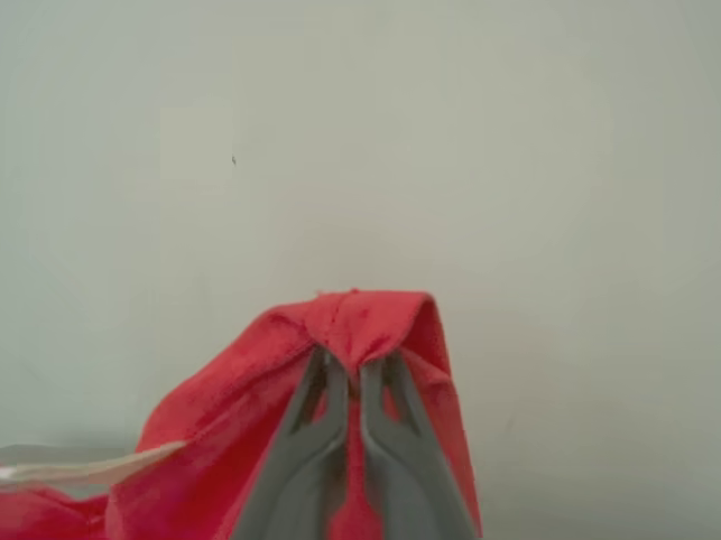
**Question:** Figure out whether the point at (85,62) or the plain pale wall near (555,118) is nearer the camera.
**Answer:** plain pale wall near (555,118)

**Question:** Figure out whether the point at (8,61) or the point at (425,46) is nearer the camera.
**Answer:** point at (425,46)

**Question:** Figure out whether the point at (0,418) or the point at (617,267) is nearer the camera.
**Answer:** point at (617,267)

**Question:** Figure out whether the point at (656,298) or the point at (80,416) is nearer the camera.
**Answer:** point at (656,298)

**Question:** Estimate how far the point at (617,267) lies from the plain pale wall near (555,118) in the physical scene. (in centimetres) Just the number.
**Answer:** 9.8

